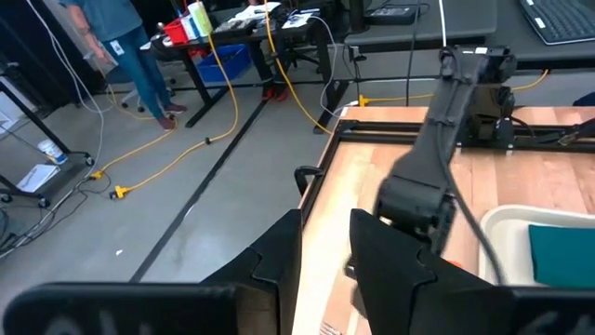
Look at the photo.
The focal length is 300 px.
Guess how far pixel (34,232) is from the lens.
(a) 2.4 ft
(b) 7.7 ft
(c) 4.3 ft
(d) 13.9 ft
b
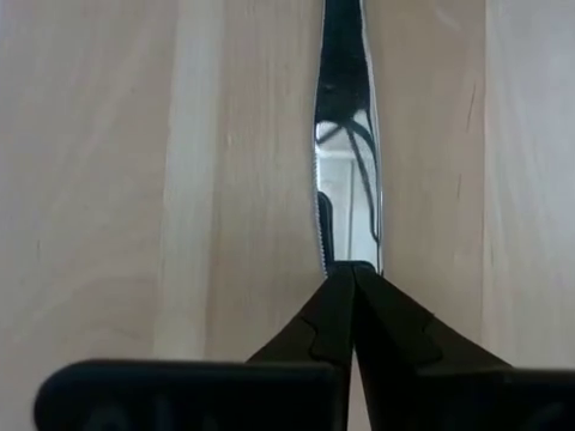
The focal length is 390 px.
Guess how far pixel (197,212) is from the lens.
(a) 2.7 ft
(b) 1.3 ft
(c) 0.6 ft
(d) 0.3 ft
d
